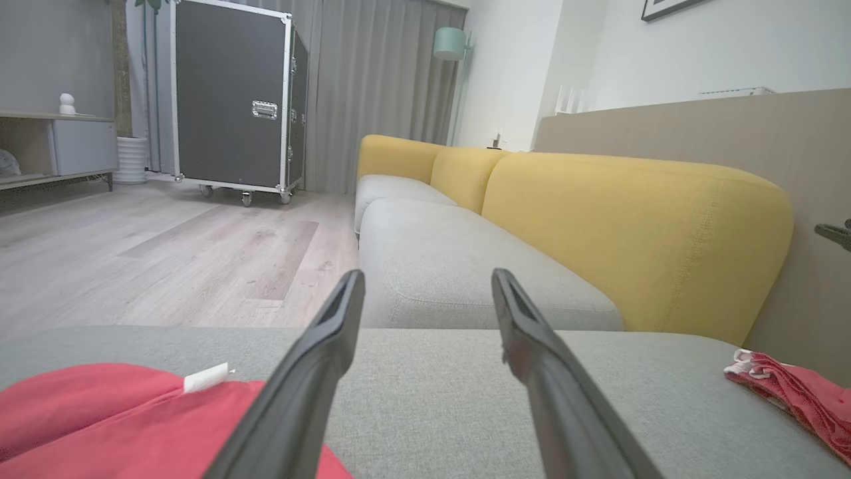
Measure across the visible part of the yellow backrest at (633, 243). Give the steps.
True span ≈ 41.6 cm
Endpoints: (624, 318), (645, 159)
Apparent span = √((645 − 624)² + (318 − 159)²) = 160 px
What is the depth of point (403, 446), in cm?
24.3
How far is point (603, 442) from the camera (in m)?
0.06
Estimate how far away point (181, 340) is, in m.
0.34
